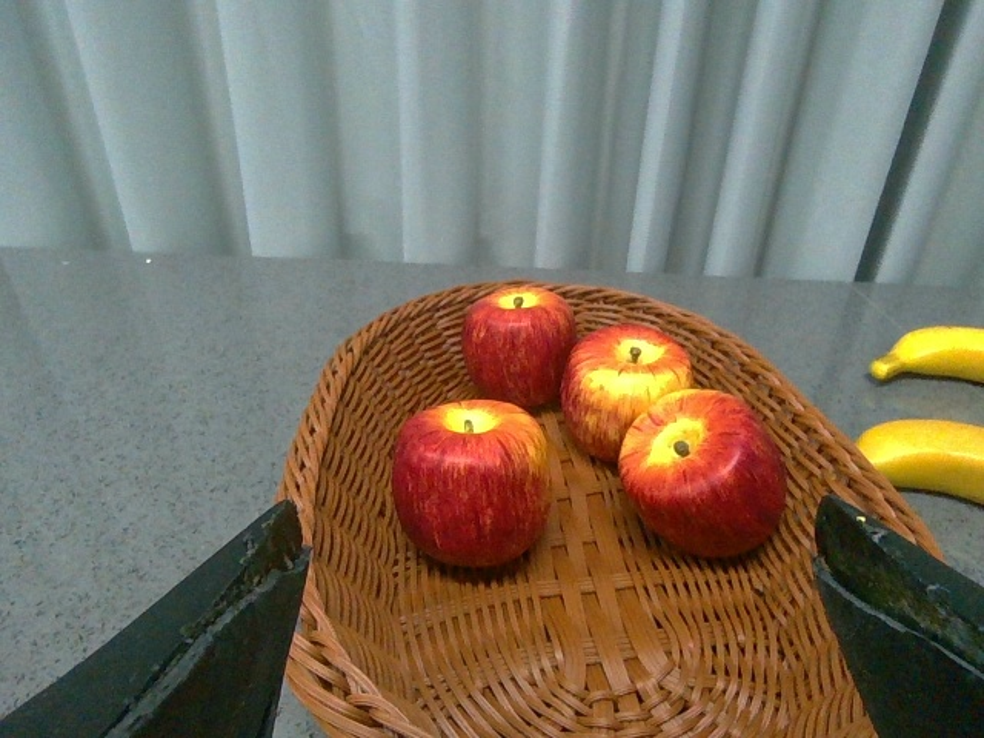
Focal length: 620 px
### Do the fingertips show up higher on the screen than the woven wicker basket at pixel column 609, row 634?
yes

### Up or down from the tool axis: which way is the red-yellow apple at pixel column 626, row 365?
down

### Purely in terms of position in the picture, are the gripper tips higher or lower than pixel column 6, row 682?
higher

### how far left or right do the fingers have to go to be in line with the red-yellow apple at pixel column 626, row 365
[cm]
right: 6.0 cm

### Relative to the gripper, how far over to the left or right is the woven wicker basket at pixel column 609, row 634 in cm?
right: 3.9 cm

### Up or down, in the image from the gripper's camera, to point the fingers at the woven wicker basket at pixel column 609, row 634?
down

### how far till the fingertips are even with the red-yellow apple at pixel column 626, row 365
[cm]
19.6 cm

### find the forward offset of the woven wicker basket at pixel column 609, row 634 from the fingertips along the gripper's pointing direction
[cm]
8.4 cm

